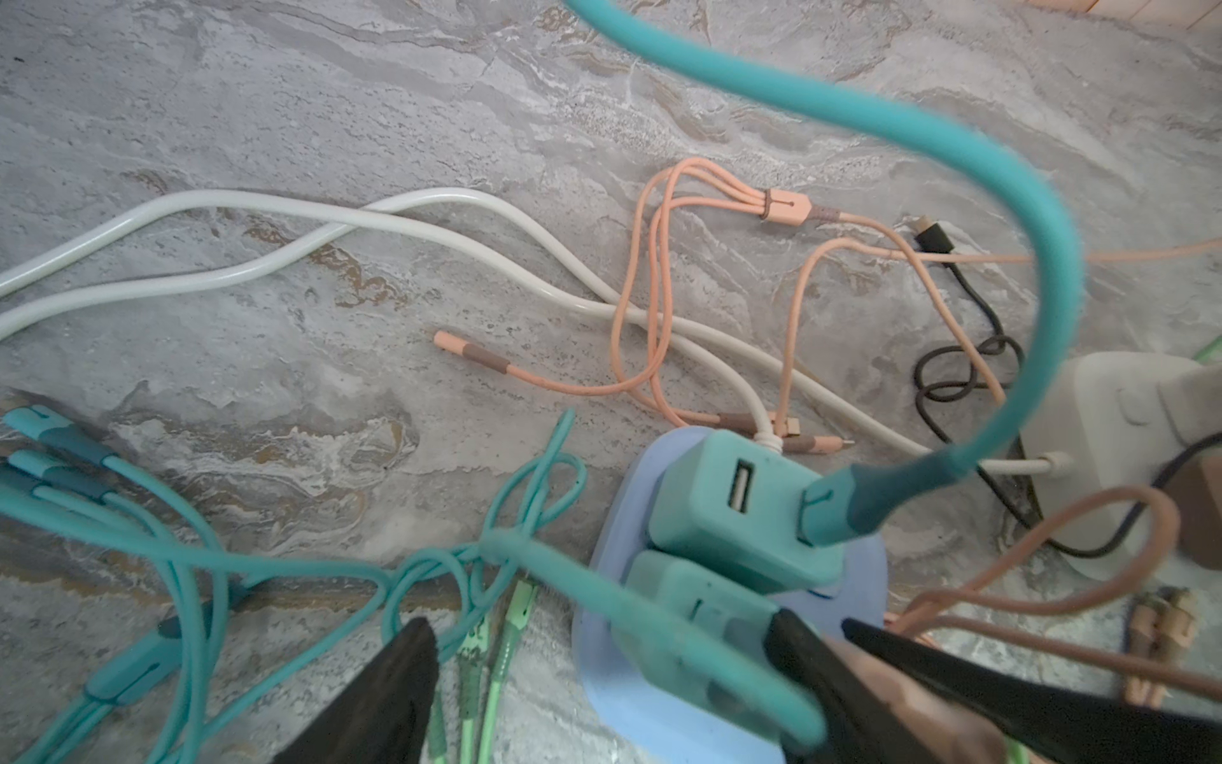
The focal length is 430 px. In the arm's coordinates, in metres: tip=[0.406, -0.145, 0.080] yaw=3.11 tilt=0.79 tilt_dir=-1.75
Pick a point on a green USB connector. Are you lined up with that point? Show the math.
Green USB connector: pixel (524, 593)
Going straight down, the gripper lands at: (567, 597)
Offset right in the image: about -0.017 m
Offset up in the image: about 0.002 m
Image right, in the arm's axes = (cos(yaw), sin(yaw)) = (cos(3.11), sin(3.11)) = (-1.000, 0.032)
Image up, in the arm's axes = (-sin(yaw), cos(yaw)) = (-0.032, -1.000)
Move = offset right * image right + offset up * image up = -0.017 * (-1.000, 0.032) + 0.002 * (-0.032, -1.000) = (0.017, -0.003) m
Target = tip + move = (0.406, -0.145) + (0.017, -0.003) = (0.423, -0.148) m
Distance to move = sqrt(0.017^2 + (-0.003)^2) = 0.017 m
Lined up (within 0.02 m)? 0.017 < 0.02, so yes
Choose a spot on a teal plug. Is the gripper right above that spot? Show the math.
Teal plug: pixel (727, 505)
Going straight down, the gripper lands at: (567, 597)
Offset right in the image: about 0.030 m
Offset up in the image: about 0.027 m
Image right, in the arm's axes = (cos(yaw), sin(yaw)) = (cos(3.11), sin(3.11)) = (-1.000, 0.032)
Image up, in the arm's axes = (-sin(yaw), cos(yaw)) = (-0.032, -1.000)
Move = offset right * image right + offset up * image up = 0.030 * (-1.000, 0.032) + 0.027 * (-0.032, -1.000) = (-0.031, -0.026) m
Target = tip + move = (0.406, -0.145) + (-0.031, -0.026) = (0.375, -0.171) m
Distance to move = sqrt((-0.031)^2 + (-0.026)^2) = 0.040 m
Lined up (within 0.02 m)? 0.040 >= 0.02, so no
